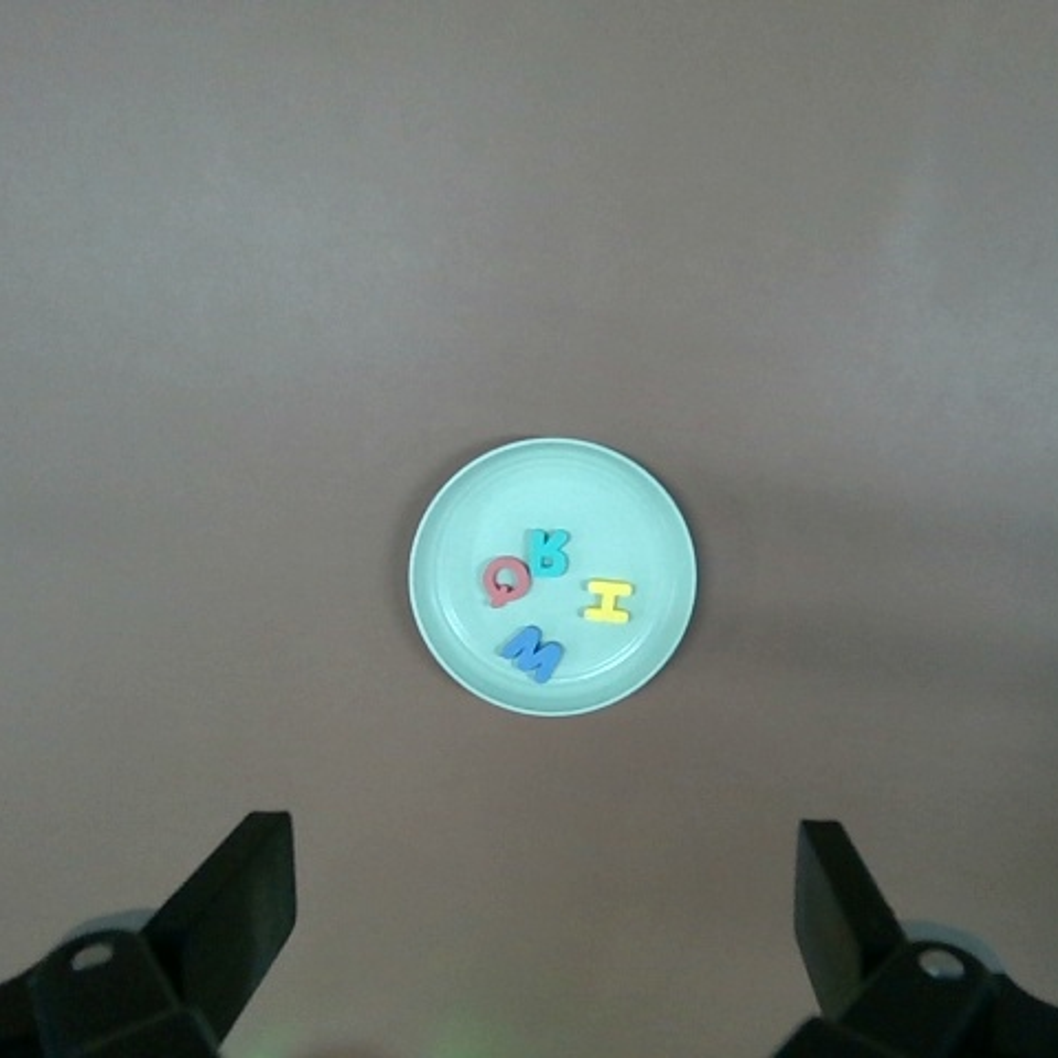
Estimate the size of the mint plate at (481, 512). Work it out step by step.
Physical size: about 20.2 cm
Opposite edges: (408, 578), (697, 578)
Size in the image = 697 - 408 = 289 px
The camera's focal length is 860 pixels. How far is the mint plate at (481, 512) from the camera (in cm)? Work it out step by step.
Depth = focal length * physical size / size in the image = 860 * 20.2 / 289 = 60.1 cm
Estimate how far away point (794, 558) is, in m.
0.635
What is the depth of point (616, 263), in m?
0.586
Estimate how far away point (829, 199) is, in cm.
58.7
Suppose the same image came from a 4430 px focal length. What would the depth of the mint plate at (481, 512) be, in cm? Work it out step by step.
Depth = focal length * physical size / size in the image = 4430 * 20.2 / 289 = 309.6 cm
